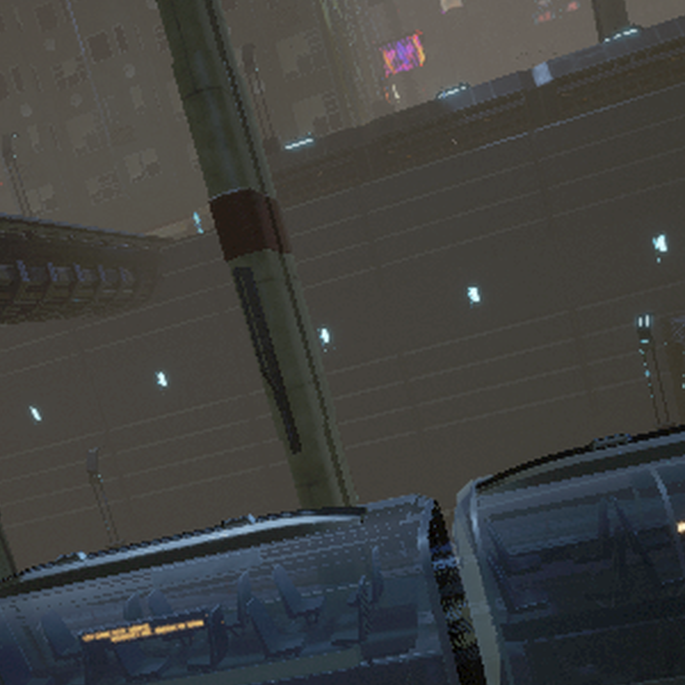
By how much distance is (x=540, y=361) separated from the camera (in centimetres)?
2516

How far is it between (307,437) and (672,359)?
1535 cm

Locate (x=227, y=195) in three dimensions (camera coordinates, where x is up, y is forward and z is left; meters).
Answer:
(2.52, 13.26, 2.04)

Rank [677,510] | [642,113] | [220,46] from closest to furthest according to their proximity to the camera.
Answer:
[220,46] → [677,510] → [642,113]

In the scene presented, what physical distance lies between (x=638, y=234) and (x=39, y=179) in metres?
29.6

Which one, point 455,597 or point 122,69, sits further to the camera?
point 122,69

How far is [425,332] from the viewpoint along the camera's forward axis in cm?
2604

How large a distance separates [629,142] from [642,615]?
19.5 metres

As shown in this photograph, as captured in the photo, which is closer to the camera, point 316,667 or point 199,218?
point 316,667

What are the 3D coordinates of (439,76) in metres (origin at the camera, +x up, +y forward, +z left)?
(28.39, 83.06, -10.60)

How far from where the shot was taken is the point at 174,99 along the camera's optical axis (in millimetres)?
38901

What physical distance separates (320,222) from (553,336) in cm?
900

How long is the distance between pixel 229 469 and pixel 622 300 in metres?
15.3

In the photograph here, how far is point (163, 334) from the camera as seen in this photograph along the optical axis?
27702mm

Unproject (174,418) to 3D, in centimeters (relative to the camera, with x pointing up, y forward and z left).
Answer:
(-307, 2786, 643)

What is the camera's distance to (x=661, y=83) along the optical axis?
80.0 ft

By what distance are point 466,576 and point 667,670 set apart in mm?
10088

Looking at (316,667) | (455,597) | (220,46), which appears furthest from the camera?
(220,46)

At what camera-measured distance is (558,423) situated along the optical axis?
83.3 ft

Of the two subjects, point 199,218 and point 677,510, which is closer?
point 677,510

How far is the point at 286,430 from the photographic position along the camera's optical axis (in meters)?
13.1

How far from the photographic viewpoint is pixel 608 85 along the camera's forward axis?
80.8ft

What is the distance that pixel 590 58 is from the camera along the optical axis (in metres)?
25.0
